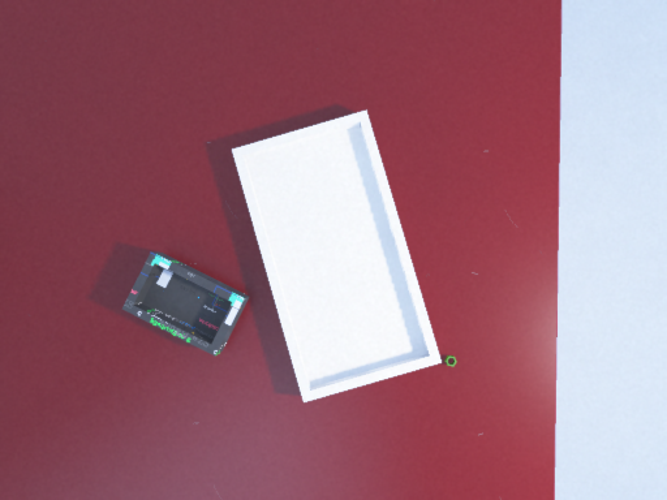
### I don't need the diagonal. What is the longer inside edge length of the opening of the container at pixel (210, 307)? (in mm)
84

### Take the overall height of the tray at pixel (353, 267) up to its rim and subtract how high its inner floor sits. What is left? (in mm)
13

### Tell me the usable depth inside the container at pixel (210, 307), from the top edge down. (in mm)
19

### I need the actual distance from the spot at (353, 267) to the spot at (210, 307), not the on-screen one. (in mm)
149

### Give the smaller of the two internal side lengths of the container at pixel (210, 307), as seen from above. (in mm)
45

